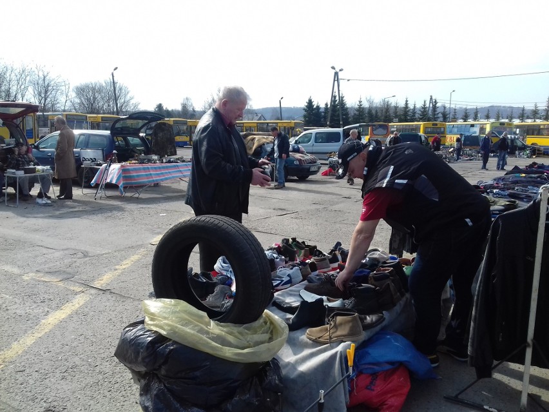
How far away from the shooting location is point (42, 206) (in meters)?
10.4

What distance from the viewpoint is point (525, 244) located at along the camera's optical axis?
2672 millimetres

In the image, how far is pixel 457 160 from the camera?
30.8m

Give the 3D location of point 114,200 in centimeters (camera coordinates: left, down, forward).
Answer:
(399, -13, 1130)

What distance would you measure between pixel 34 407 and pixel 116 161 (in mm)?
11630

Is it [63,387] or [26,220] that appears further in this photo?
[26,220]

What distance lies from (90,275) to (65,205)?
5779mm

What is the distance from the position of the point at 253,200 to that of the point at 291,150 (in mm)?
7753

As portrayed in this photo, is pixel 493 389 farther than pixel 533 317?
Yes

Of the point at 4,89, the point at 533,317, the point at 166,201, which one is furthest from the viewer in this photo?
the point at 4,89

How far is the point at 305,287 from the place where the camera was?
370cm

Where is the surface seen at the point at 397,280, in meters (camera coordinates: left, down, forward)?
(-0.94, 0.57, 3.46)

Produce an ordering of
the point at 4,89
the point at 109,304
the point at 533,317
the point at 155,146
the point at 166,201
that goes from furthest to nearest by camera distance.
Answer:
the point at 4,89
the point at 155,146
the point at 166,201
the point at 109,304
the point at 533,317

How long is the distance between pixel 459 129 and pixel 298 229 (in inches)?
1724

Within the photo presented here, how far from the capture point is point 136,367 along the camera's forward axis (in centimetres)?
258

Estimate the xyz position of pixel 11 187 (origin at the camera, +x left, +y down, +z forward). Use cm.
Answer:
(695, -49, 1201)

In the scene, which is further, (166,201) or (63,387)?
(166,201)

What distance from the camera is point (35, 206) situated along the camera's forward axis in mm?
10328

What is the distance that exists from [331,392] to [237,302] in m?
0.76

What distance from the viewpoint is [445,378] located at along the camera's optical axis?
3.23 meters

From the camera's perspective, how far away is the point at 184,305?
2762mm

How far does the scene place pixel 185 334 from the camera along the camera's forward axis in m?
2.51

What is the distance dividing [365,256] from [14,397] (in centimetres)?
293
